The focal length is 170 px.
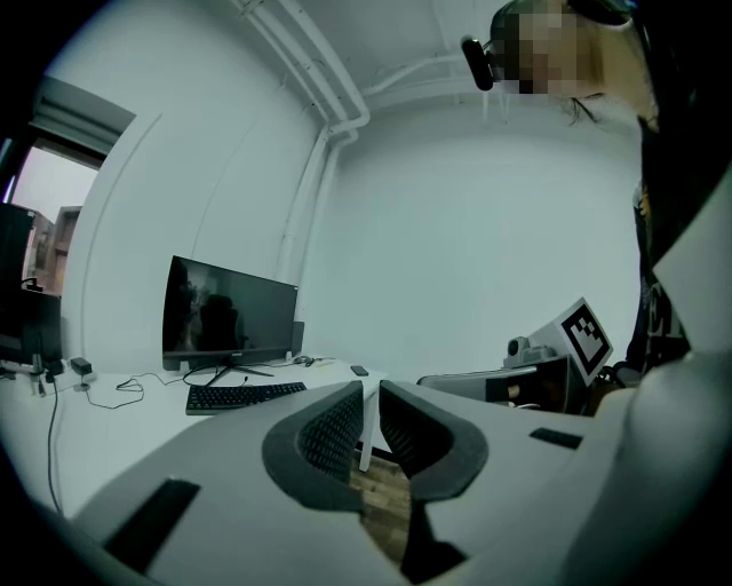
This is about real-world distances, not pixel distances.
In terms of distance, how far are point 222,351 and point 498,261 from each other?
1.50m

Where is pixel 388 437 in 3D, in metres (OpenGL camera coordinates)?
(0.012, -0.091, -0.091)

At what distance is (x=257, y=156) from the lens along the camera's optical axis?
823 millimetres

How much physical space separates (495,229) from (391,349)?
40.68 inches

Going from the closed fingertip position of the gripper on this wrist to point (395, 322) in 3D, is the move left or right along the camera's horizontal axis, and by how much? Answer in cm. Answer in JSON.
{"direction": "right", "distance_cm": 16.1}

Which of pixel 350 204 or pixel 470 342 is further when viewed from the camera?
pixel 350 204

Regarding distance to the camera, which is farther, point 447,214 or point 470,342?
point 447,214

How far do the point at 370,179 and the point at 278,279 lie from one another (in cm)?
112.2

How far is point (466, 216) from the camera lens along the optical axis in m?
1.01

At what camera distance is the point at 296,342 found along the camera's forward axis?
1.09 metres

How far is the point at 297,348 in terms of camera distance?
3.594ft

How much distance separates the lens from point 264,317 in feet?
2.54

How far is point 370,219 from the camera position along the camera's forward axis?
1.28 metres

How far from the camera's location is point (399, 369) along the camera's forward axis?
106.3 cm

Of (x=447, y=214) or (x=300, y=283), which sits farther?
(x=300, y=283)

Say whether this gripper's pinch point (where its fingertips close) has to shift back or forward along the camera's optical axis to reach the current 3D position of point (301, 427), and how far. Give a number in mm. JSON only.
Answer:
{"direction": "back", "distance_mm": 55}

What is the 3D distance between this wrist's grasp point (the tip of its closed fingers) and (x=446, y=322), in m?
1.00

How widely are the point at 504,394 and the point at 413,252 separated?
109.0 centimetres

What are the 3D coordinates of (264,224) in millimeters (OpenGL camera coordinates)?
(-672, 449, -974)

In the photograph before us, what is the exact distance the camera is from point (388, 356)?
3.621 ft

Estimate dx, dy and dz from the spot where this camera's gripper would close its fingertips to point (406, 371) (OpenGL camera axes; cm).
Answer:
(23.1, -44.0, -93.5)

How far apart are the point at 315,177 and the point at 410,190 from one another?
0.82 metres

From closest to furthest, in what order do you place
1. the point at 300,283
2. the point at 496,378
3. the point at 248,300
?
the point at 496,378
the point at 248,300
the point at 300,283

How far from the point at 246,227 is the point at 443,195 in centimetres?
130.6

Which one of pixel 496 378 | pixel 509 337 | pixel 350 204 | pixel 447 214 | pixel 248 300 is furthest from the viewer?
pixel 350 204

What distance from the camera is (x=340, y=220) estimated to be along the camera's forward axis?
138.8 cm

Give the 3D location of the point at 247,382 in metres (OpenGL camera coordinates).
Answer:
(-0.528, -0.384, -0.615)
